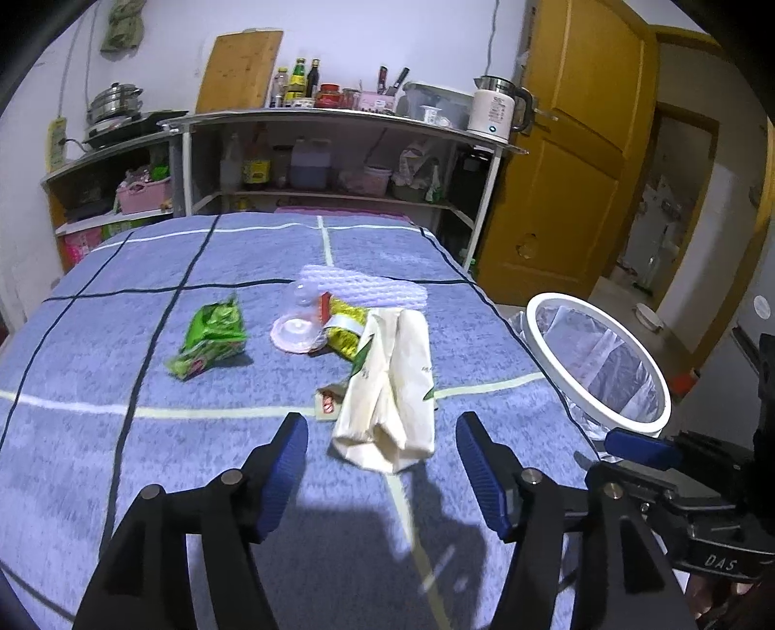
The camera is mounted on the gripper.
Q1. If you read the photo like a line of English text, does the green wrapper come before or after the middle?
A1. before

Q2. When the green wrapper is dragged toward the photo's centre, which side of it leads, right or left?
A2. right

